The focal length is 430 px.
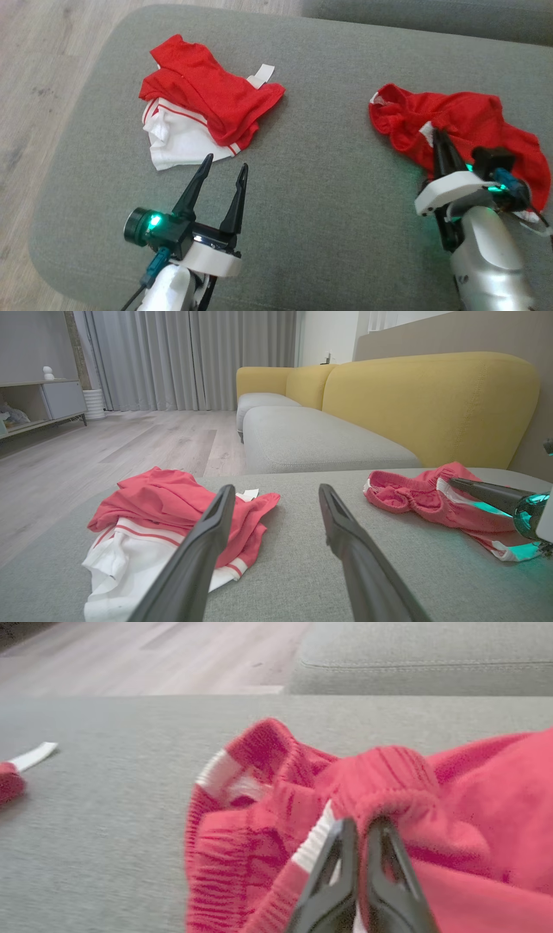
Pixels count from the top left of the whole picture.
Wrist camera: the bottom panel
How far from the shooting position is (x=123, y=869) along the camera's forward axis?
0.20 meters

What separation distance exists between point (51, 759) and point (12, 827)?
0.242 ft

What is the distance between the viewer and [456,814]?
128 millimetres

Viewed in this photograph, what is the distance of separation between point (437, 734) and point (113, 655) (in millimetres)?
1762

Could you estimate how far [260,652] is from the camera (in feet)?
4.93

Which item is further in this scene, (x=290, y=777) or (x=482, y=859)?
(x=290, y=777)

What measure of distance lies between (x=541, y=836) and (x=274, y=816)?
0.08 meters

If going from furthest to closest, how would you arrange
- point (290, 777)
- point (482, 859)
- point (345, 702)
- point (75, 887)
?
point (345, 702) → point (75, 887) → point (290, 777) → point (482, 859)

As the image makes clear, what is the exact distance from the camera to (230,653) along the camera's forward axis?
5.071 feet

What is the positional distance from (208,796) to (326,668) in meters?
0.33

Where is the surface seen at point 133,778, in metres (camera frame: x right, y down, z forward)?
(-0.082, 0.002, 0.267)

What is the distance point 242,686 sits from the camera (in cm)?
130.7

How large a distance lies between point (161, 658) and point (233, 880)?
64.20 inches

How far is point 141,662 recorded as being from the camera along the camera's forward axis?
5.462 feet

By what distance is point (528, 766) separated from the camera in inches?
4.67

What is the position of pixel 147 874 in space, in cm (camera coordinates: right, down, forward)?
(-5.5, 4.2, 19.6)

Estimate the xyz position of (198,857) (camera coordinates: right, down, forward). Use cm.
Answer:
(-2.4, 2.6, 14.2)

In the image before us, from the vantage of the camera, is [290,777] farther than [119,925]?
No

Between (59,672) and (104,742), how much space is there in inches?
64.47

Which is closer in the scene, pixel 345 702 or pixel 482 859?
pixel 482 859

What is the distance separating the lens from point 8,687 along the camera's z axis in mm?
1748

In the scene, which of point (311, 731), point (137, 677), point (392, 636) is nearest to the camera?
point (311, 731)

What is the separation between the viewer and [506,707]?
26.6cm
